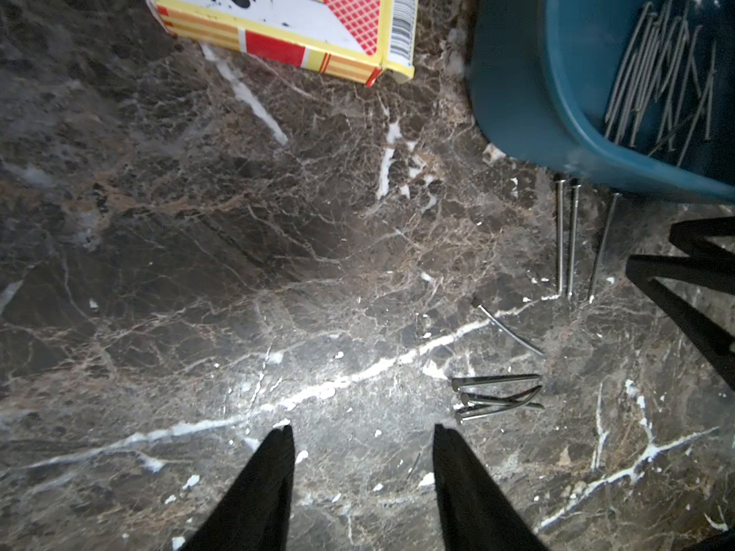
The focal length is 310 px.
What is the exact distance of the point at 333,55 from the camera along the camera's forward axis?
0.435 feet

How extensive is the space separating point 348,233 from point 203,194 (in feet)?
0.230

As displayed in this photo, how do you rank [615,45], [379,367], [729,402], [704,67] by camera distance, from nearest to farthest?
[379,367]
[615,45]
[704,67]
[729,402]

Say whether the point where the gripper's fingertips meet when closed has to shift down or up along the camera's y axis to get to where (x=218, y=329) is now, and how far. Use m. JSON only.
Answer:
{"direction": "up", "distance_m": 0.024}

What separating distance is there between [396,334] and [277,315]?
0.068 metres

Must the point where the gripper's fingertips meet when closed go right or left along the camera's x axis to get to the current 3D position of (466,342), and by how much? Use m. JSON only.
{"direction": "right", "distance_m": 0.063}

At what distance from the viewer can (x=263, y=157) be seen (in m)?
0.146

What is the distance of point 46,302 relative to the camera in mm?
127

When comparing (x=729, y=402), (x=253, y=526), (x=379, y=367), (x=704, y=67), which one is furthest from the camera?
(x=729, y=402)

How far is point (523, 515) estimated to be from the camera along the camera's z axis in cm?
23.7

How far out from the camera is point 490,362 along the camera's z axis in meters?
0.207

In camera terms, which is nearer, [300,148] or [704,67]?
[300,148]

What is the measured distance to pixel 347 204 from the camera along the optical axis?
0.162 metres

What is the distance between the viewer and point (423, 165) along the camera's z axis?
0.566 feet

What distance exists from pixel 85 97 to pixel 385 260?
0.478 ft

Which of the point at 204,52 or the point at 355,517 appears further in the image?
the point at 355,517

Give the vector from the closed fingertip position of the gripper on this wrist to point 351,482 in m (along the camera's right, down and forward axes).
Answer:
(-0.009, 0.066, 0.089)

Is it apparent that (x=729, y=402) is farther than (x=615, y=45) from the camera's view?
Yes

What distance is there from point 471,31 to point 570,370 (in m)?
0.223

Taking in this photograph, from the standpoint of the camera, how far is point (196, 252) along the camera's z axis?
5.60 inches

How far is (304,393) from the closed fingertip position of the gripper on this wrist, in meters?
0.080

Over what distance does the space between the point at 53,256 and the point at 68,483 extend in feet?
0.311

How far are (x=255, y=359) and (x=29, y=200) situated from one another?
0.109m

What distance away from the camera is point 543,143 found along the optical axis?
0.149 meters

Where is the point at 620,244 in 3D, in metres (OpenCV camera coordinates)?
(0.188, -0.022, 0.231)

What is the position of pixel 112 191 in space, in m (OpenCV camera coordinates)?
(-0.107, -0.033, 0.129)

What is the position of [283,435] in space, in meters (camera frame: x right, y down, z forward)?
(-0.024, 0.042, 0.089)
